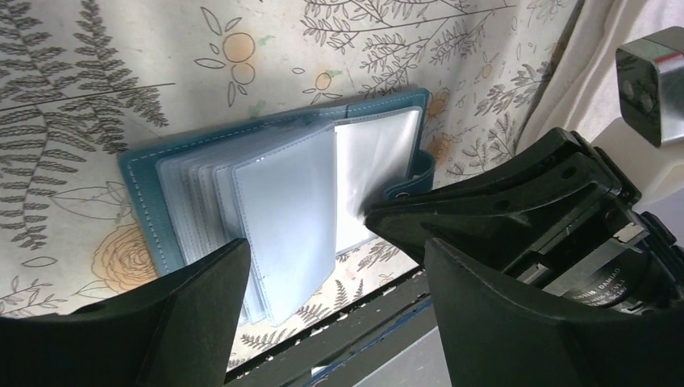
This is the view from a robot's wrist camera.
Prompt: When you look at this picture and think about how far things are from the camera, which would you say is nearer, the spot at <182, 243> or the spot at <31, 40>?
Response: the spot at <31, 40>

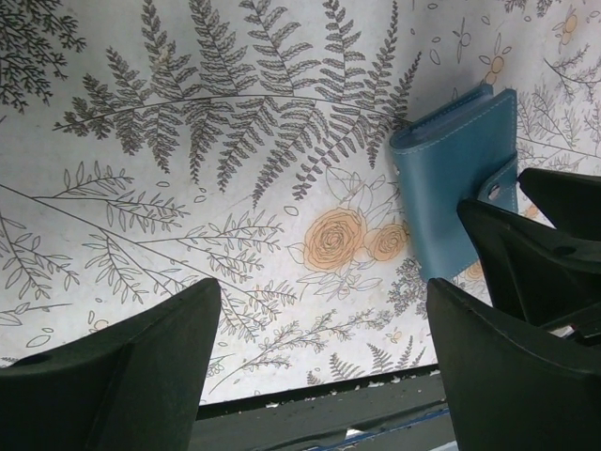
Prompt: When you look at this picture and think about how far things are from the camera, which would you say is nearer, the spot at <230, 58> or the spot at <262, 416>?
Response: the spot at <230, 58>

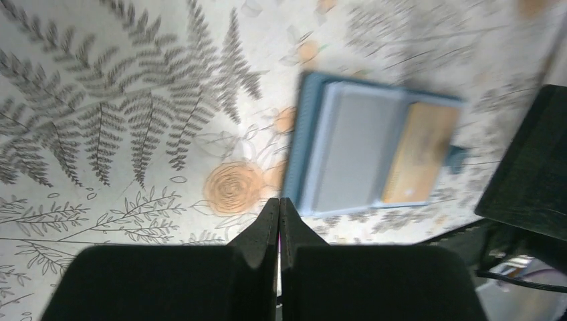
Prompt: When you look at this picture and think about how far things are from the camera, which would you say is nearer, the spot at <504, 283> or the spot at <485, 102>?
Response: the spot at <485, 102>

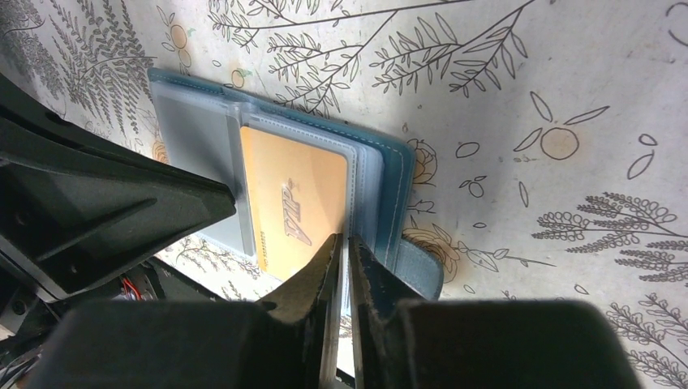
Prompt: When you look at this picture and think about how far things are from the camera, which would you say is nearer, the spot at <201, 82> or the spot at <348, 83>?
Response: the spot at <348, 83>

